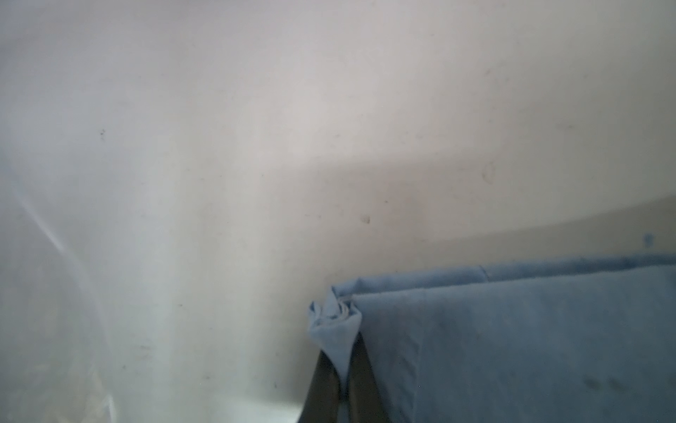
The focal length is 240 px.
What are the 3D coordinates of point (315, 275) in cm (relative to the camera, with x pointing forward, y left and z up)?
(10.1, 1.0, -2.6)

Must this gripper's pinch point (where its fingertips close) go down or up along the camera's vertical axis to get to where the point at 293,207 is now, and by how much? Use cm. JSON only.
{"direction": "up", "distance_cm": 5.1}

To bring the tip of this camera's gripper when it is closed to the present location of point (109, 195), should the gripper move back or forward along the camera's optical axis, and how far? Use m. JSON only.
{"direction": "forward", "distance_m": 0.022}

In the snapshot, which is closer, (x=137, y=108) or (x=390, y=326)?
(x=390, y=326)

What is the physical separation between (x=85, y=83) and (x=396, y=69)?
0.538ft

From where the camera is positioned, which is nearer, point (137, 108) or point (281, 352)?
point (281, 352)

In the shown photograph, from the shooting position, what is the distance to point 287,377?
9.8cm

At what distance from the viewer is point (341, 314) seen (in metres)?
0.088

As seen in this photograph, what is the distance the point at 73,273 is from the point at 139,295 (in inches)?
1.50

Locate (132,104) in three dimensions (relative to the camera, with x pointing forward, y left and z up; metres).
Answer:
(0.122, 0.106, 0.051)

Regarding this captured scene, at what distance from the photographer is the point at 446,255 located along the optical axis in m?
0.096

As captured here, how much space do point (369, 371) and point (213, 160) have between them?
0.105 meters

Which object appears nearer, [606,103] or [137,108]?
[606,103]

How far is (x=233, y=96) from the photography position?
11.6 centimetres

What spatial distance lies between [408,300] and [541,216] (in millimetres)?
61

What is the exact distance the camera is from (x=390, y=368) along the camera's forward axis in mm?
89

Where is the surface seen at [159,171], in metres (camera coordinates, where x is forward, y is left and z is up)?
(0.115, 0.087, 0.017)

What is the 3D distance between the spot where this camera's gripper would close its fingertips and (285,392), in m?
0.030

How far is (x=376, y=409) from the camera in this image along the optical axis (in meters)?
0.061

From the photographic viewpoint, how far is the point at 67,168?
4.81 inches

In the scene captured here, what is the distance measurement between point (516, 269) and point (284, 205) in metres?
0.096

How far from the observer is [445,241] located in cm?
9.6

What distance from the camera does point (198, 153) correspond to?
114 millimetres

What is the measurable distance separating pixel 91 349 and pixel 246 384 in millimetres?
76

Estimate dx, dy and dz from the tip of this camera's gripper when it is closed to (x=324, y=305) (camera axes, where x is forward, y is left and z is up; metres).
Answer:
(0.003, 0.006, 0.014)
